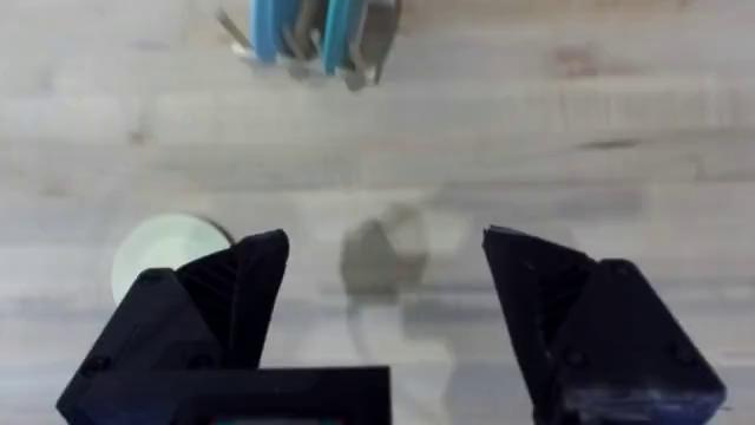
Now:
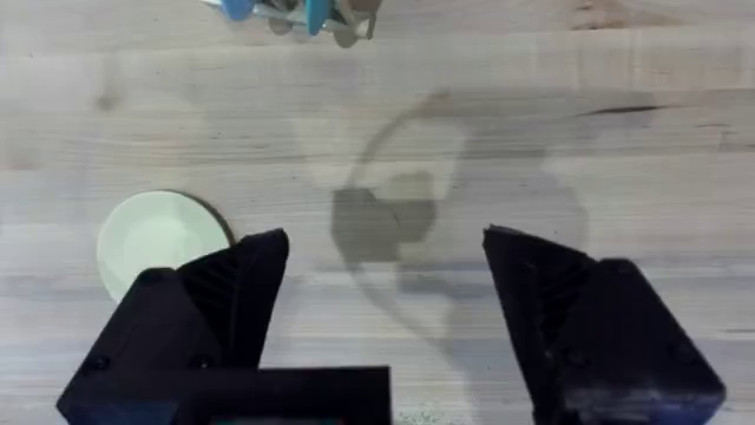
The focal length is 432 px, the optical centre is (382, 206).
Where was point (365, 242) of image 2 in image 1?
[368, 266]
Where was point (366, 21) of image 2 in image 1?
[373, 69]
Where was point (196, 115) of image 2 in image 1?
[219, 147]
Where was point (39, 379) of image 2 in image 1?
[35, 406]
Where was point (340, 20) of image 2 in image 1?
[351, 68]
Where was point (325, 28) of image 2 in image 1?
[337, 76]
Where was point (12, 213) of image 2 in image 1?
[38, 235]
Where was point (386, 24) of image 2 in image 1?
[390, 73]
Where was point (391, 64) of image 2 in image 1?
[395, 105]
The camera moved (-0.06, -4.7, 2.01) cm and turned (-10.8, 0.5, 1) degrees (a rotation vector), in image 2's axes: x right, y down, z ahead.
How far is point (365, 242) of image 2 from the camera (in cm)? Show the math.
In image 1: (368, 266)
Lens distortion: small
With the camera's turn undone = (368, 266) rotated by (10.8, -0.5, -1) degrees = (365, 184)
Parallax in y = 184 − 242 = -58 px
Pixels from centre = 184 − 206 = -22 px
Depth = (focal length × move down − pixels from centre × move ahead) ÷ parallax = (432 × (-4.7) − (-22) × 2.01) ÷ (-58) = (-2030.4 − (-44.22)) ÷ (-58) = -1986.18 ÷ (-58) = 34.2 cm
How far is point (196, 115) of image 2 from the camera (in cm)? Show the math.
In image 1: (219, 147)
Lens distortion: small
With the camera's turn undone = (219, 147) rotated by (10.8, -0.5, -1) degrees = (205, 64)
Parallax in y = 64 − 115 = -51 px
Pixels from centre = 64 − 206 = -142 px
Depth = (focal length × move down − pixels from centre × move ahead) ÷ parallax = (432 × (-4.7) − (-142) × 2.01) ÷ (-51) = (-2030.4 − (-285.42)) ÷ (-51) = -1744.98 ÷ (-51) = 34.2 cm
